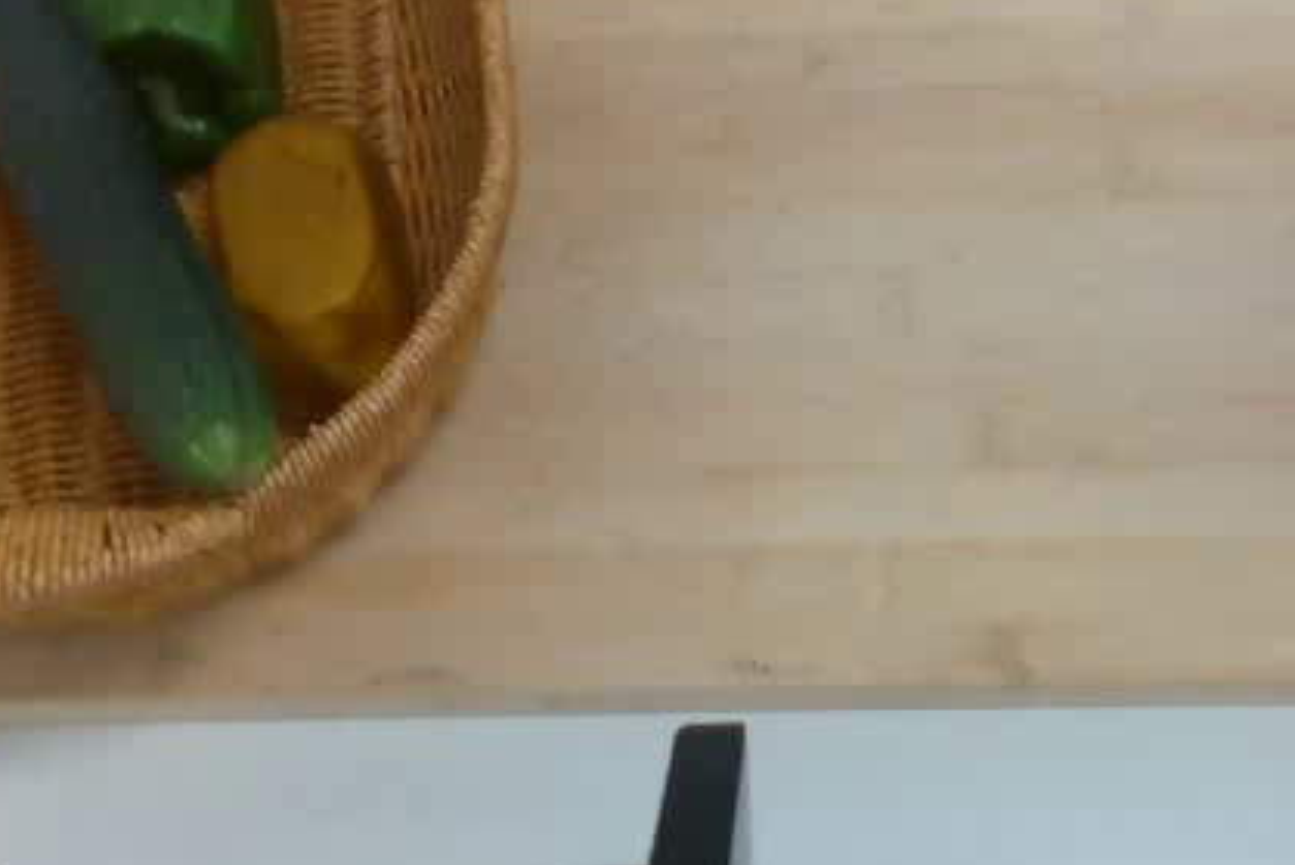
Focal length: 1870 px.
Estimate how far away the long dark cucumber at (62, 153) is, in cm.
48.9
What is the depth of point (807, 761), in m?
0.522
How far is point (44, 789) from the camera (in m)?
0.523
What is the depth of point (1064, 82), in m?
0.627
